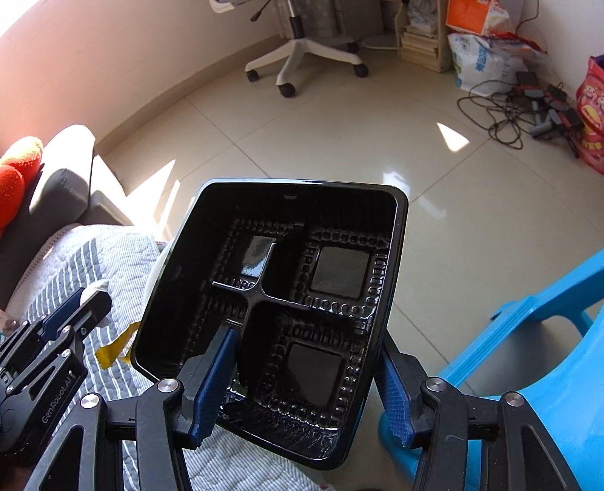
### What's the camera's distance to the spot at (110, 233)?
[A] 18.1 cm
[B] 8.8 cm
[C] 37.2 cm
[C] 37.2 cm

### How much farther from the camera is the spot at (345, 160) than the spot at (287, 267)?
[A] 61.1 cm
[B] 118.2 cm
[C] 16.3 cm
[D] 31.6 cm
[A] 61.1 cm

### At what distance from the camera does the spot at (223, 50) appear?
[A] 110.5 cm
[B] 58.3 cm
[A] 110.5 cm

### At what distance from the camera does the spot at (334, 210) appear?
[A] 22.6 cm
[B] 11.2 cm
[B] 11.2 cm

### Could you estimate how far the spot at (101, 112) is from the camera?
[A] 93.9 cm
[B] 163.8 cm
[A] 93.9 cm

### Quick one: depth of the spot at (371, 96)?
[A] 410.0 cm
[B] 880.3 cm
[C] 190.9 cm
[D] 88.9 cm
[D] 88.9 cm

